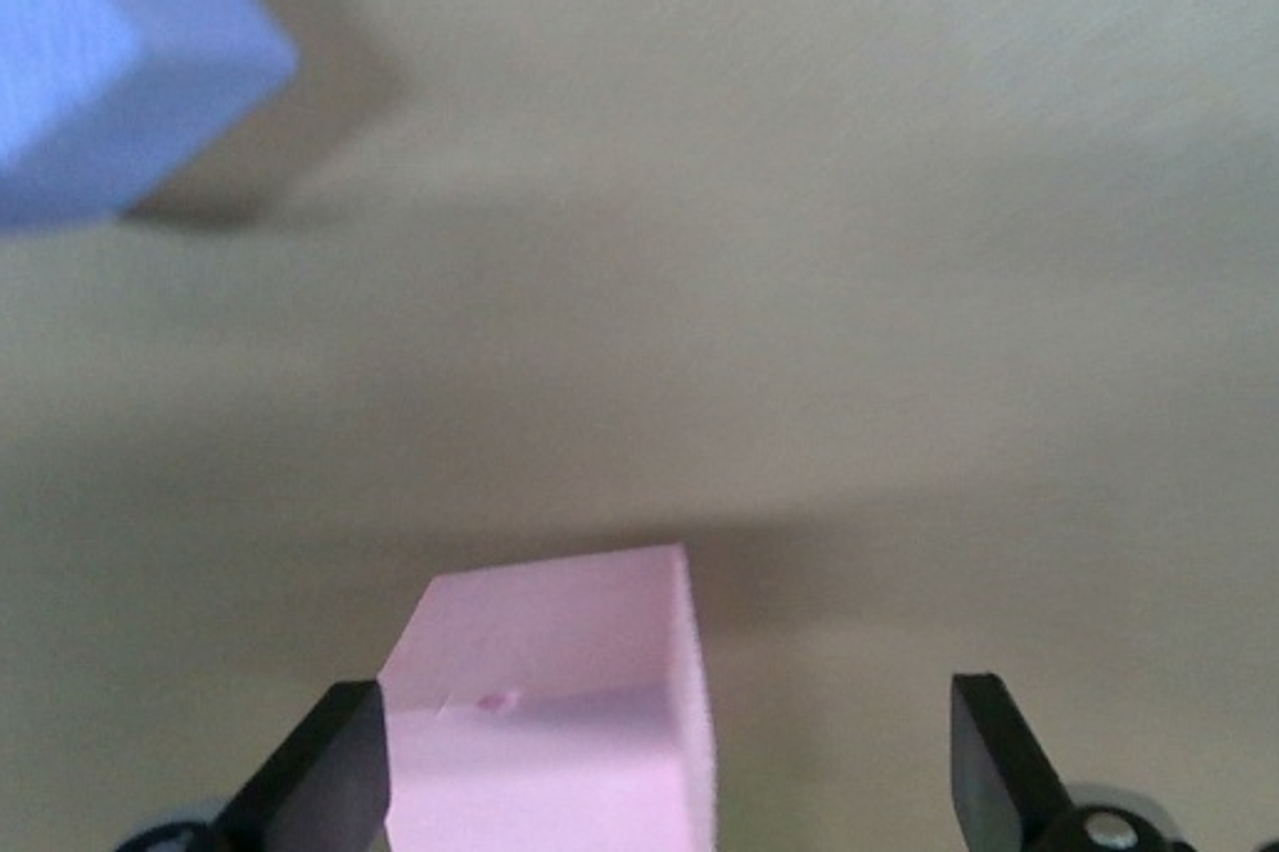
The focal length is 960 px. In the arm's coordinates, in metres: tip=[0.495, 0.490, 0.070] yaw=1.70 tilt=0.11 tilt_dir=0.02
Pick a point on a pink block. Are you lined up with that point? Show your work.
Pink block: at (558, 759)
Going straight down, the gripper lands at: (678, 649)
Offset right in the picture: about -0.021 m
Offset up in the picture: about -0.012 m
Picture right, in the arm's axes = (cos(yaw), sin(yaw)) = (cos(1.70), sin(1.70)) = (-0.129, 0.992)
Picture up, in the arm's axes = (-sin(yaw), cos(yaw)) = (-0.992, -0.129)
Move = offset right * picture right + offset up * picture up = -0.021 * (-0.129, 0.992) + (-0.012) * (-0.992, -0.129) = (0.015, -0.019) m
Goal = tip + move = (0.495, 0.490) + (0.015, -0.019) = (0.510, 0.471) m
Distance to move = sqrt(0.015^2 + (-0.019)^2) = 0.024 m
Lined up (within 0.02 m)? 0.024 >= 0.02, so no
